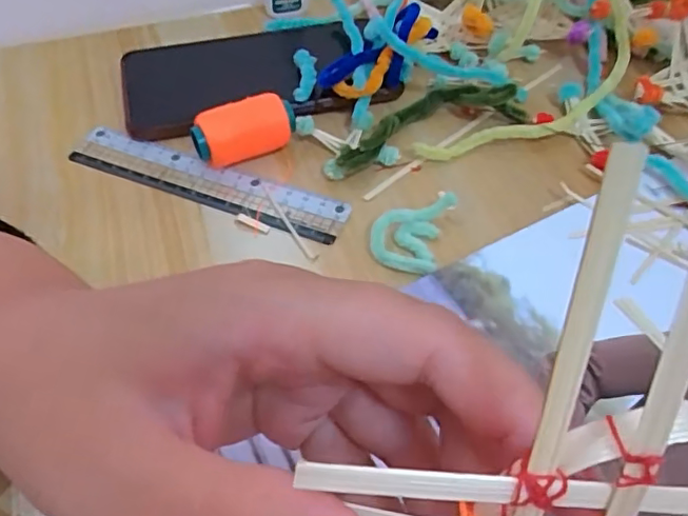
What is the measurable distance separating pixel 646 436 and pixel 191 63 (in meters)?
0.353

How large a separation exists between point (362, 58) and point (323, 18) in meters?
0.073

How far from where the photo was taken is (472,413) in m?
0.108

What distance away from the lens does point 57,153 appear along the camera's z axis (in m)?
0.332

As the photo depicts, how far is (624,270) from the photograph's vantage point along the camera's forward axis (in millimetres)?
276

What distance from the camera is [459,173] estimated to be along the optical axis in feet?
1.096

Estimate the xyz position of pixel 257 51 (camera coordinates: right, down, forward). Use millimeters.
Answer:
(-56, -134, 382)

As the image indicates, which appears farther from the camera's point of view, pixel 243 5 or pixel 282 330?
pixel 243 5

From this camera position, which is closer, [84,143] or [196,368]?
[196,368]

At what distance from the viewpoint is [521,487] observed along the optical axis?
96mm

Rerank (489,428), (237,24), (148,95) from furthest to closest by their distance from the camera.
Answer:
(237,24) > (148,95) > (489,428)

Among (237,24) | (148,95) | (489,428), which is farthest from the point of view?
(237,24)

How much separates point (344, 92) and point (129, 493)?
277 millimetres

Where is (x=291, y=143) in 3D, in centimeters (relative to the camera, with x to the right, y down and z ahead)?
(-3.1, -6.7, 34.5)

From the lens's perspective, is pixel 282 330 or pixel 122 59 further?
pixel 122 59

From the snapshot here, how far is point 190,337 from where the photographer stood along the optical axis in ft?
0.392

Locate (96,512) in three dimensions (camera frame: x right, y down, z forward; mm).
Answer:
(-45, 46, 106)

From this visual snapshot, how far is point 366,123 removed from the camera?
343 millimetres

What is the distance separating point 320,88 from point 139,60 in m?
0.121

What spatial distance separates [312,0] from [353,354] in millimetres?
360

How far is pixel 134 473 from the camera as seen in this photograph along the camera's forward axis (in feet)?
0.343

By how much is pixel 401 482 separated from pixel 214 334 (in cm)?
4.8

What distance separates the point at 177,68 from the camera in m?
0.372
